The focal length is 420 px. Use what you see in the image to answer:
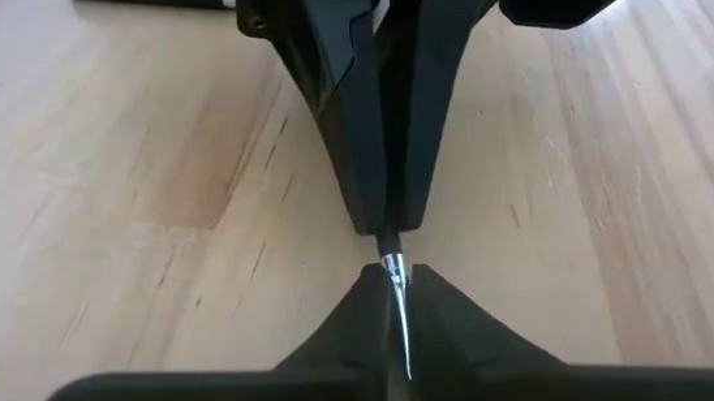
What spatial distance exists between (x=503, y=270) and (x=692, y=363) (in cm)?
5.1

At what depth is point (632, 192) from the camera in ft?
0.463

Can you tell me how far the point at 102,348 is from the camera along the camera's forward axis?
9.7cm

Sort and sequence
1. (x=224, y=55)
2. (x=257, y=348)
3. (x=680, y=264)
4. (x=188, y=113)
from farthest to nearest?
(x=224, y=55) > (x=188, y=113) > (x=680, y=264) > (x=257, y=348)

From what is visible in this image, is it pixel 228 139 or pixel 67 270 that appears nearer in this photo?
pixel 67 270

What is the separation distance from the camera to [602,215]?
0.134 meters

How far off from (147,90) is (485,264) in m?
0.131

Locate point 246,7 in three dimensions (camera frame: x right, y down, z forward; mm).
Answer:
(-31, -54, 119)

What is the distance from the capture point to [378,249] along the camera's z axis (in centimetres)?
11.1

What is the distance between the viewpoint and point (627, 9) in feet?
0.721

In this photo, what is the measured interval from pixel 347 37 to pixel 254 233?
0.192 feet

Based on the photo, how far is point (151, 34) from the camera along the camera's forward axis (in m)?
0.175

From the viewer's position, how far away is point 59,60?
0.161 m

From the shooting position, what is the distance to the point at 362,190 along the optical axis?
10.2cm

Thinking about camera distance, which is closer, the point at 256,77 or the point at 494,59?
the point at 256,77

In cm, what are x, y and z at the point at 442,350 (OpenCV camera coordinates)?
(1.5, 2.7, 7.4)

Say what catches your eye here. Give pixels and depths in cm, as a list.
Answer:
- silvery ferrule [394, 264]: 10.6 cm

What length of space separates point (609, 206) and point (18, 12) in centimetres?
24.1
